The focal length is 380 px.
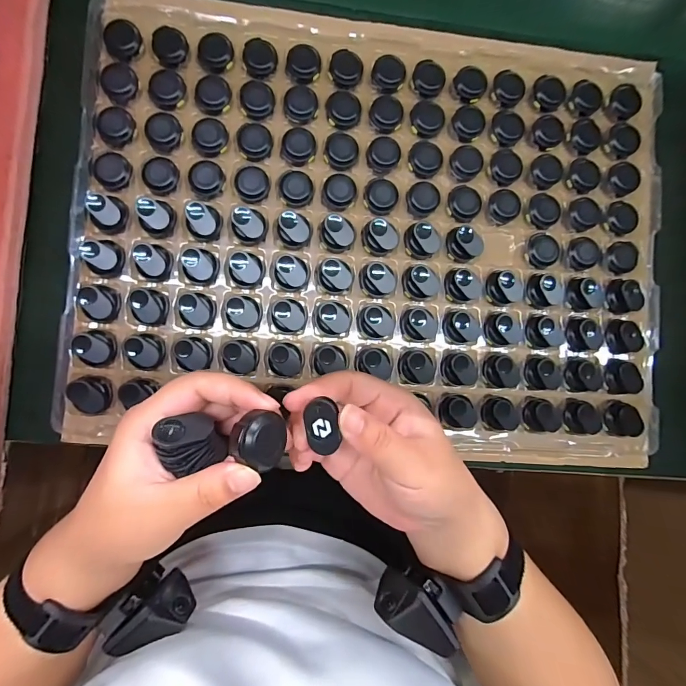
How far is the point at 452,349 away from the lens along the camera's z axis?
13.40 inches

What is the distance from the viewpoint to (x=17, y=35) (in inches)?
10.75

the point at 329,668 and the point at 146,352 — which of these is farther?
the point at 146,352

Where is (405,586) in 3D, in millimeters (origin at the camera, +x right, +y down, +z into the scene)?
(40, 157, 253)

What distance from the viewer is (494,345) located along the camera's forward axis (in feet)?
1.128

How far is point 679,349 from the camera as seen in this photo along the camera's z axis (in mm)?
409

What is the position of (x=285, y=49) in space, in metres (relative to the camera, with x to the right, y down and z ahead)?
(-0.050, -0.250, 0.320)

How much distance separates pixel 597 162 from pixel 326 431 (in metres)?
0.359

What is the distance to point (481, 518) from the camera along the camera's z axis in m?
0.248

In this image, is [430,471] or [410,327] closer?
[430,471]

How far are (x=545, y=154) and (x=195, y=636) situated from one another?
1.528ft

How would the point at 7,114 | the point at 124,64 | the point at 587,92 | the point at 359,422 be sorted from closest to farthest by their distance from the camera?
the point at 359,422 < the point at 7,114 < the point at 124,64 < the point at 587,92

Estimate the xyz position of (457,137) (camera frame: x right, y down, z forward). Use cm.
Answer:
(10.0, -18.2, 34.1)

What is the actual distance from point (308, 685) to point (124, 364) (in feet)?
0.814

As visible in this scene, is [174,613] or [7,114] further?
[7,114]

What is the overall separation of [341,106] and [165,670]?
0.417 metres

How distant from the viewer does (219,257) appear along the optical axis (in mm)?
311

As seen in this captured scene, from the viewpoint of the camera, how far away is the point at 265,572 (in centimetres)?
32.4

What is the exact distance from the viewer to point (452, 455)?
0.237m

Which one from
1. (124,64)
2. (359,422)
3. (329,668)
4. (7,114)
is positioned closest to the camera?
(359,422)

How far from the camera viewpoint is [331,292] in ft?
1.074

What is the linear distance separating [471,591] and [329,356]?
18.4 centimetres

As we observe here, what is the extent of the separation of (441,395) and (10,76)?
41.6 centimetres
